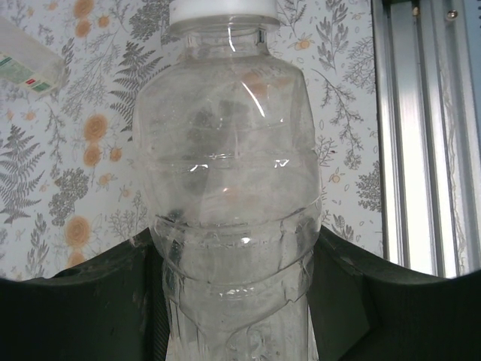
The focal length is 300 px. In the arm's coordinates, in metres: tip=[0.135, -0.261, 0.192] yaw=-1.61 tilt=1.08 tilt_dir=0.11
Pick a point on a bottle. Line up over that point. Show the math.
Bottle: at (224, 125)
Going straight down, the gripper lands at: (240, 218)
Gap right in the image: about 0.018 m, ignoring height (the point only appears left of the landing spot because of the viewpoint)
Gap up in the image: about 0.018 m
Image right, in the arm's axes = (cos(yaw), sin(yaw)) = (cos(-1.61), sin(-1.61)) = (-0.039, -0.999)
Image up, in the arm's axes = (-sin(yaw), cos(yaw)) = (0.999, -0.039)
Move = gap right * image right + gap up * image up = 0.018 * (-0.039, -0.999) + 0.018 * (0.999, -0.039) = (0.017, -0.019) m
Goal = tip + move = (0.135, -0.261) + (0.017, -0.019) = (0.152, -0.280) m
Length of the move = sqrt(0.017^2 + (-0.019)^2) = 0.025 m
Lined up already (within 0.02 m)? 0.025 >= 0.02, so no
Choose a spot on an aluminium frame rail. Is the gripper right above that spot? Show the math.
Aluminium frame rail: at (426, 105)
Going straight down, the gripper lands at: (240, 218)
Gap right in the image: about 0.150 m
Gap up in the image: about 0.128 m
Image right, in the arm's axes = (cos(yaw), sin(yaw)) = (cos(-1.61), sin(-1.61)) = (-0.039, -0.999)
Image up, in the arm's axes = (-sin(yaw), cos(yaw)) = (0.999, -0.039)
Move = gap right * image right + gap up * image up = 0.150 * (-0.039, -0.999) + 0.128 * (0.999, -0.039) = (0.122, -0.155) m
Goal = tip + move = (0.135, -0.261) + (0.122, -0.155) = (0.257, -0.416) m
Length of the move = sqrt(0.122^2 + (-0.155)^2) = 0.197 m
Lined up (within 0.02 m)? 0.197 >= 0.02, so no
